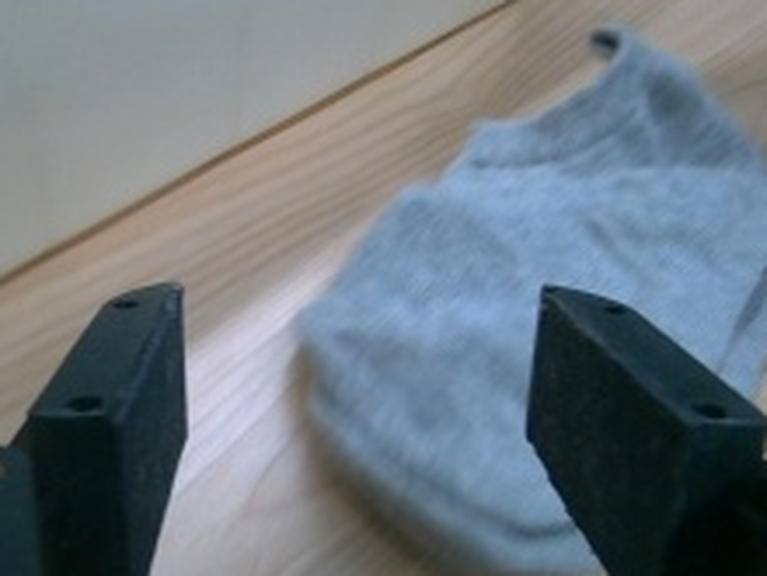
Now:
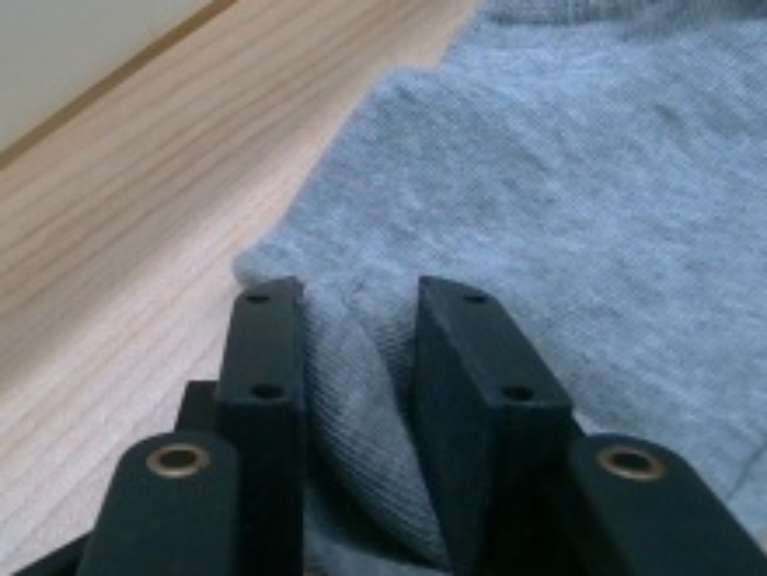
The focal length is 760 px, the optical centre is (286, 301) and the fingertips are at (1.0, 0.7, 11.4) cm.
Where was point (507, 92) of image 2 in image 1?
[487, 207]
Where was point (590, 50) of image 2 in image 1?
[541, 181]
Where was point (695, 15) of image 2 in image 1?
[608, 163]
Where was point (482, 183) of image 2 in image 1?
[475, 267]
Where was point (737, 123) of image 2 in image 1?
[643, 234]
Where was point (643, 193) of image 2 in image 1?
[584, 280]
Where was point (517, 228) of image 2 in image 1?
[500, 299]
